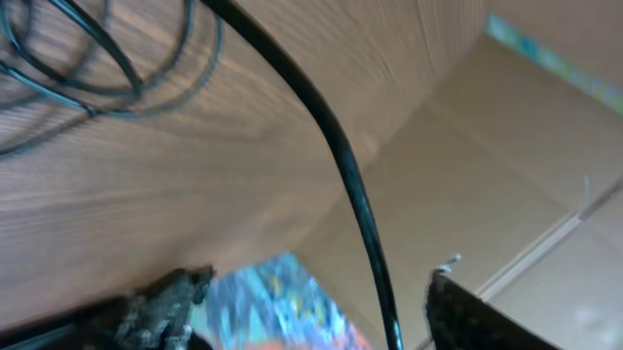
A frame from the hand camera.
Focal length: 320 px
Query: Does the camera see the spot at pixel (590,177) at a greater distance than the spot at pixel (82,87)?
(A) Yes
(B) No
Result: (A) Yes
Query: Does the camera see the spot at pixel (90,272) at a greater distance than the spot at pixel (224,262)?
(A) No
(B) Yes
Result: (A) No
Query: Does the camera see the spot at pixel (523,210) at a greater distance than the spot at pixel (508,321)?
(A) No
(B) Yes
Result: (B) Yes
